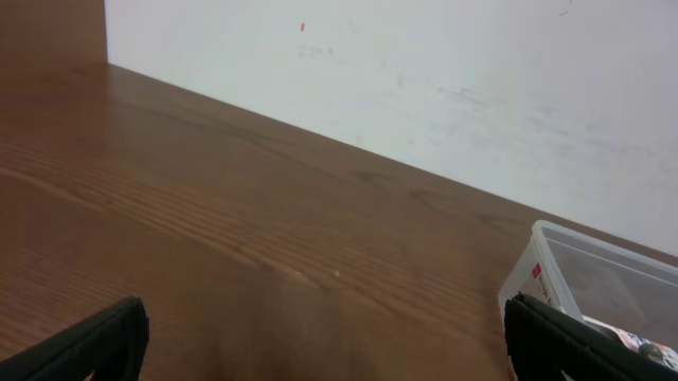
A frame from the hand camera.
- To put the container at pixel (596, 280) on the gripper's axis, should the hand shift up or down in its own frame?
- Down.
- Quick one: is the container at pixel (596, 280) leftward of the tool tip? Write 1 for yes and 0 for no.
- 0
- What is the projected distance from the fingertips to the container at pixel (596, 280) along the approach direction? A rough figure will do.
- About 22 centimeters.
